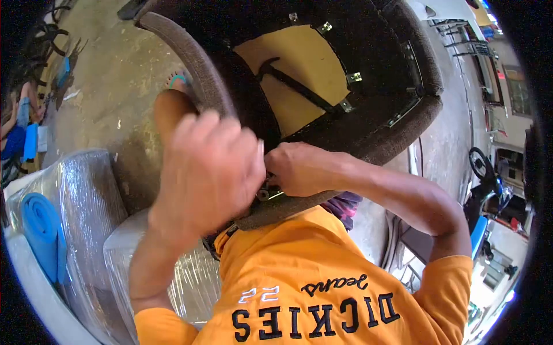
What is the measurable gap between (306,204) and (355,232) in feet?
3.563

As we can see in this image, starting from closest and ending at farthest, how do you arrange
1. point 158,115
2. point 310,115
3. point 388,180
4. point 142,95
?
point 388,180
point 158,115
point 310,115
point 142,95

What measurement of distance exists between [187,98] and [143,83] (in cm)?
66.3

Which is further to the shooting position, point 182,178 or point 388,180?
point 388,180

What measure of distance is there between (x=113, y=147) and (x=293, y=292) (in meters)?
1.106

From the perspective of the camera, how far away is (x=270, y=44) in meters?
0.485

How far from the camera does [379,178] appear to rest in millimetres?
185

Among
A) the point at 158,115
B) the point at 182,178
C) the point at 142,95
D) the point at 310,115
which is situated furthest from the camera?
the point at 142,95

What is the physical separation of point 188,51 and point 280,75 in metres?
0.377

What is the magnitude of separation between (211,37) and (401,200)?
73.2 centimetres

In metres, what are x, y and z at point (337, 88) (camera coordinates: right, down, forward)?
(0.230, -0.270, 0.512)

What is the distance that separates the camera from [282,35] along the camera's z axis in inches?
18.42

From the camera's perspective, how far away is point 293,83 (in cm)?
52.4

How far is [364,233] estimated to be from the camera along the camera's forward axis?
1.116 m

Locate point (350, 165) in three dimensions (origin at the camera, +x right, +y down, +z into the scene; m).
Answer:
(0.099, -0.005, 0.199)

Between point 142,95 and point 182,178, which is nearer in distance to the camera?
point 182,178

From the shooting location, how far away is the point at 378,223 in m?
1.093

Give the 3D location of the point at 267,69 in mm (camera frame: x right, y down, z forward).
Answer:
(-3, -334, 520)

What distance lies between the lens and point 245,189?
15.5 cm

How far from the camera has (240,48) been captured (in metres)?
0.507

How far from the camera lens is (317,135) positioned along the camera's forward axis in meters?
0.581

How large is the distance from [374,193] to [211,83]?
0.264 m
